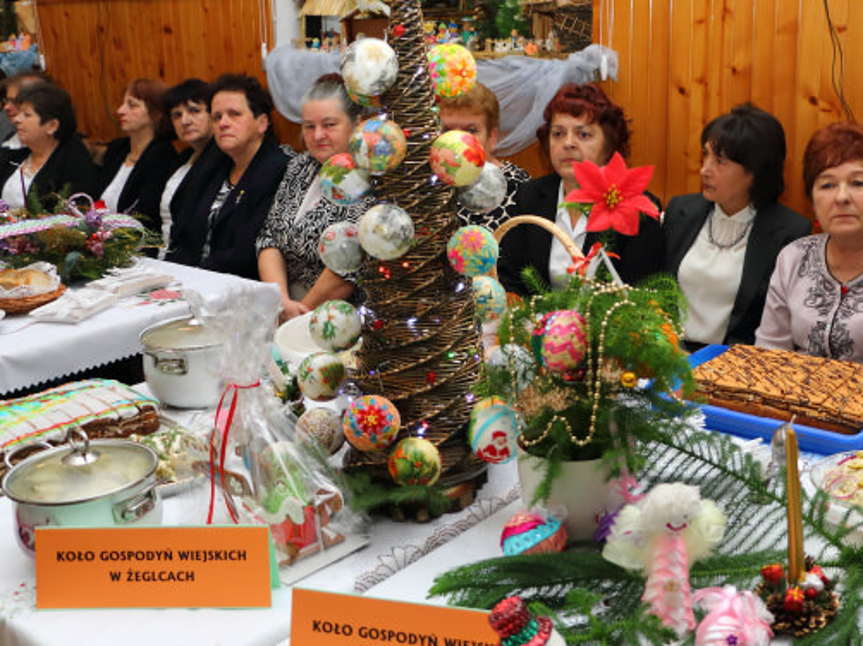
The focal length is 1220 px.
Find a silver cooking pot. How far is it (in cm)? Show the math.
Pixel: (83, 487)
Opposite edges: (6, 495), (155, 476)
Size in the image = √((155 - 6)² + (495 - 476)²) = 150 px
True size ≈ 22.3 cm
Depth = focal length · true size / size in the image = 1220 · 22.3 / 150 = 181.4 cm
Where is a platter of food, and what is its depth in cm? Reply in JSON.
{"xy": [771, 411], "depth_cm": 233.1}
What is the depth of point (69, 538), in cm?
172.7
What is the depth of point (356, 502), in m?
1.880
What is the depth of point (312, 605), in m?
1.588
